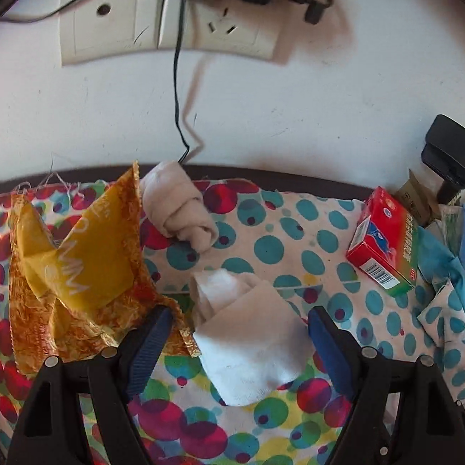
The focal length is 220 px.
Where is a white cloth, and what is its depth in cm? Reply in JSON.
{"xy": [174, 205], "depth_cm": 13.4}
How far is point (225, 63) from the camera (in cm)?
12.6
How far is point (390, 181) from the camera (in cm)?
26.0
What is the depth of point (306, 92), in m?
0.152
